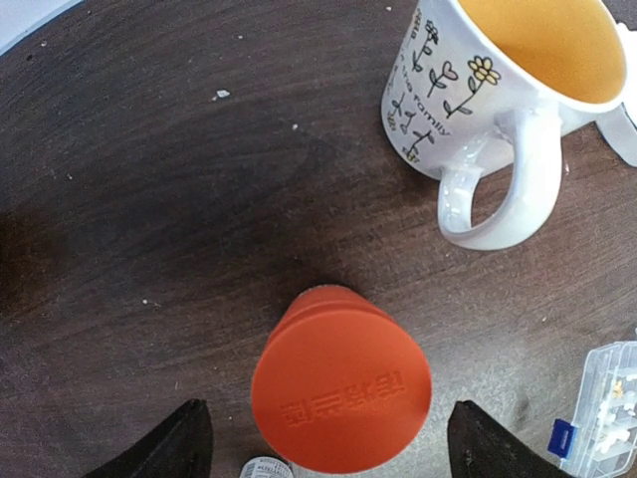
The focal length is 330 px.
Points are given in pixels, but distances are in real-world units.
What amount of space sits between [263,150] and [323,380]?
150 mm

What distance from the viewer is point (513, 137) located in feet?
0.314

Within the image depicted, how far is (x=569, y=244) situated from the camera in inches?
7.88

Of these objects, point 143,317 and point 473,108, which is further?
point 143,317

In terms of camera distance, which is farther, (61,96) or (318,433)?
(61,96)

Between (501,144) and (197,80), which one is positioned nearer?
(501,144)

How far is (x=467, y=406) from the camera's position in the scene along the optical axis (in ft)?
0.284

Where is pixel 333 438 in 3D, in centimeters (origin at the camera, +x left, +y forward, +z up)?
(-0.2, 8.4, -5.3)

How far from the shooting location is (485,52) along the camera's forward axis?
82mm

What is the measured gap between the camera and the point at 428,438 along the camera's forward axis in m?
0.190

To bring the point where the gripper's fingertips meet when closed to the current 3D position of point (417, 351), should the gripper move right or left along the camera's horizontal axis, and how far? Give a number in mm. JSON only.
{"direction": "right", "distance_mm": 23}

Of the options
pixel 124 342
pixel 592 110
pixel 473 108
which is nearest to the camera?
pixel 592 110

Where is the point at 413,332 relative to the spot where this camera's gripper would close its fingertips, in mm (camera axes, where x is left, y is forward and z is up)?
(-50, 100, 3)

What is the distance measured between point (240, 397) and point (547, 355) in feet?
0.694

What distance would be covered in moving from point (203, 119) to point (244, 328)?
13.3cm

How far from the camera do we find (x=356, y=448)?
85 mm

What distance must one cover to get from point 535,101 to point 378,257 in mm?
127

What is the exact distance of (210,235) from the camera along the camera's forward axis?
0.192 metres

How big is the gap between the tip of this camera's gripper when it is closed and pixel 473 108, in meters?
0.118

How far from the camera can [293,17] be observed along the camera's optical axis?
0.658ft

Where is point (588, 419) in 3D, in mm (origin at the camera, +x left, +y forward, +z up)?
(-212, 191, -139)

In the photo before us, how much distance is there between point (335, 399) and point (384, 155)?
0.501ft

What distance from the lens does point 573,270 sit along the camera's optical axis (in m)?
0.199

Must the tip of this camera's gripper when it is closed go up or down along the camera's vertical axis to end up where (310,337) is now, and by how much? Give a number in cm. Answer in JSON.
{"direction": "up", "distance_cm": 3.0}

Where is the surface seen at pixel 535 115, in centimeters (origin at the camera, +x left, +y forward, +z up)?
(-6.7, 8.8, 4.3)

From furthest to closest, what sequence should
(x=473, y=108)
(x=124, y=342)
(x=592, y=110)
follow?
1. (x=124, y=342)
2. (x=473, y=108)
3. (x=592, y=110)

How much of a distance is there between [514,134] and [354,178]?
0.364 feet
